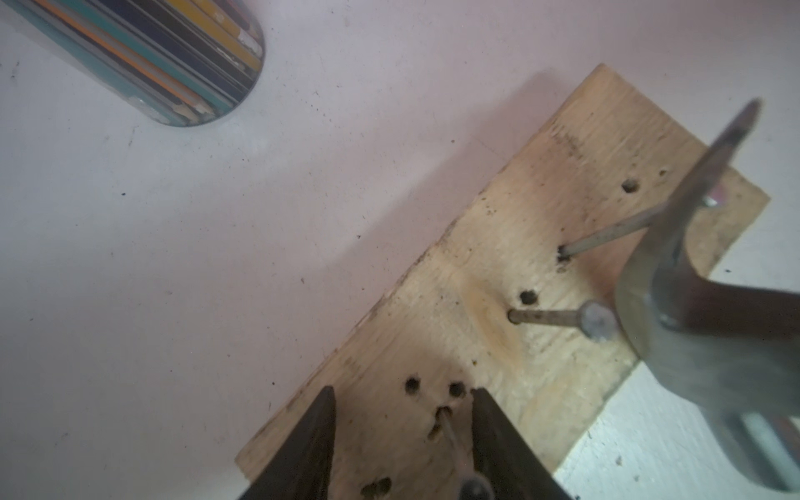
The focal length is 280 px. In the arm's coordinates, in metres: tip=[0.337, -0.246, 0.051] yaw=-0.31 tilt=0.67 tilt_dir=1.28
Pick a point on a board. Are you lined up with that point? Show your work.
Board: at (437, 334)
Where the gripper would land, going straight down: (401, 396)
Gap right in the picture ≈ 0.013 m
Gap up in the picture ≈ 0.021 m
Picture right, in the arm's axes = (cos(yaw), sin(yaw)) = (cos(-0.31), sin(-0.31)) = (0.952, -0.305)
Picture up, in the arm's axes = (-sin(yaw), cos(yaw)) = (0.305, 0.952)
Move = gap right × picture right + gap up × picture up = 0.013 × (0.952, -0.305) + 0.021 × (0.305, 0.952) = (0.019, 0.016) m
Goal = tip + move = (0.337, -0.246) + (0.019, 0.016) = (0.356, -0.230) m
Length of the move = √(0.019² + 0.016²) = 0.025 m
Lined up (within 0.02 m)? 0.025 ≥ 0.02, so no
